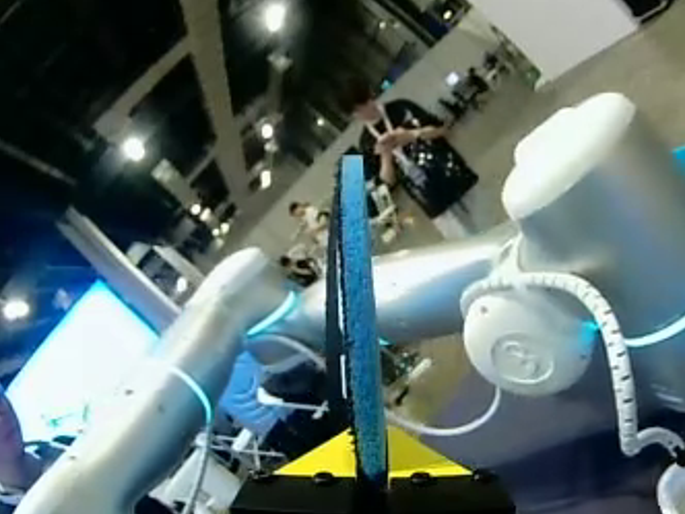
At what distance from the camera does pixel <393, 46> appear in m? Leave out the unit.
7.01
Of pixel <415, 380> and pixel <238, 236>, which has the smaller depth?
pixel <415, 380>
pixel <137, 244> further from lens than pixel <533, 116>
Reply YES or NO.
YES
